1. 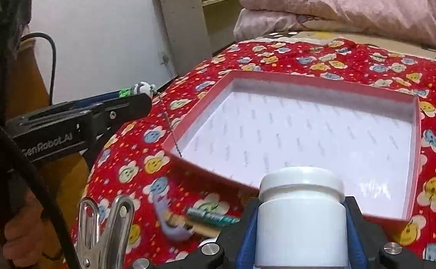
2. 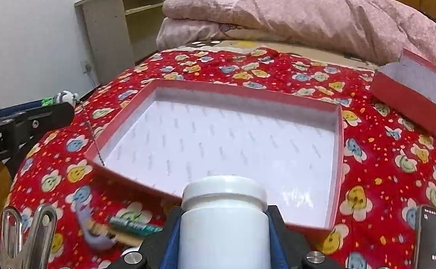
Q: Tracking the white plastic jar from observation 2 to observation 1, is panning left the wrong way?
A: yes
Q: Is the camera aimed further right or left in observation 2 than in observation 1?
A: right
